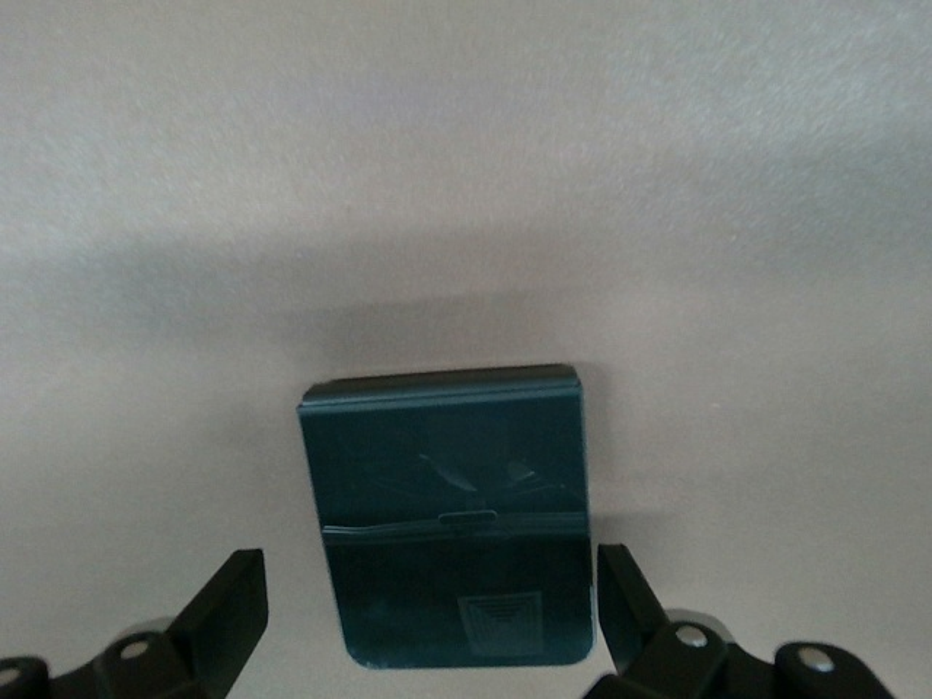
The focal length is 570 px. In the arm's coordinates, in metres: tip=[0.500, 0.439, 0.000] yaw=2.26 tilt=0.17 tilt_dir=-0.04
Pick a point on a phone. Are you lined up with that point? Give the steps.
Phone: pixel (452, 511)
Spot straight below the gripper: (432, 556)
Offset right in the picture ~ 0.009 m
Offset up in the picture ~ 0.024 m
Picture right, in the arm's axes = (cos(yaw), sin(yaw)) = (cos(2.26), sin(2.26)) = (-0.636, 0.772)
Picture up, in the arm's axes = (-sin(yaw), cos(yaw)) = (-0.772, -0.636)
Move = offset right * picture right + offset up * picture up = 0.009 * (-0.636, 0.772) + 0.024 * (-0.772, -0.636) = (-0.024, -0.008) m
Target = tip + move = (0.500, 0.439) + (-0.024, -0.008) = (0.476, 0.431) m
Distance to move = sqrt((-0.024)**2 + (-0.008)**2) = 0.025 m
Lined up (within 0.02 m)? 0.025 >= 0.02, so no
